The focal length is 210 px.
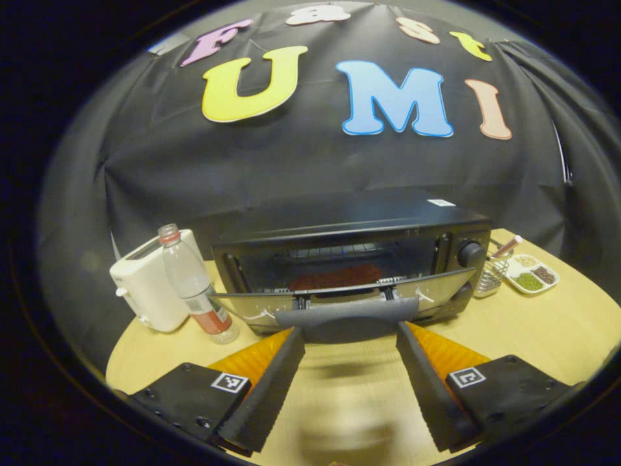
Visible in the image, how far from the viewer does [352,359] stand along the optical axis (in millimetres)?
229

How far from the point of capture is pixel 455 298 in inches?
8.18

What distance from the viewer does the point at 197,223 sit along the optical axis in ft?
1.91

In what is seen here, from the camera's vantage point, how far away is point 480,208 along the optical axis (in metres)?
0.52

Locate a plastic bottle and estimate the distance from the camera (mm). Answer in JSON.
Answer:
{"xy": [193, 285], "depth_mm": 254}

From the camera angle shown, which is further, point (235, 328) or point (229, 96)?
point (229, 96)

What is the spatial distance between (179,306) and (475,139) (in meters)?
0.96

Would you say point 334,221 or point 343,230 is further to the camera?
point 334,221

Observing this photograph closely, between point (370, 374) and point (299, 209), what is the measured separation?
28.4cm

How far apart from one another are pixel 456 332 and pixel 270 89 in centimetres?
75.7

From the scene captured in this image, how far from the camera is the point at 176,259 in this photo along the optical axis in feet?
0.79

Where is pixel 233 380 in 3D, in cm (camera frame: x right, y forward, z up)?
(-3.9, 6.6, -7.3)

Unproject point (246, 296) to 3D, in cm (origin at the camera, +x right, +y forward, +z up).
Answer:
(-5.2, 15.0, -5.5)

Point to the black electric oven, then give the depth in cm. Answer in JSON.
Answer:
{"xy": [348, 239], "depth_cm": 19.9}

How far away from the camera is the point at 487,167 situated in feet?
1.54

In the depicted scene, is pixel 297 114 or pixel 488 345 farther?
pixel 297 114

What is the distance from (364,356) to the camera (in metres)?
0.23

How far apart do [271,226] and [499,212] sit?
0.79 meters

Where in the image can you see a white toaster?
(145, 294)

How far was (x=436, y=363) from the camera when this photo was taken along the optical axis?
70 millimetres
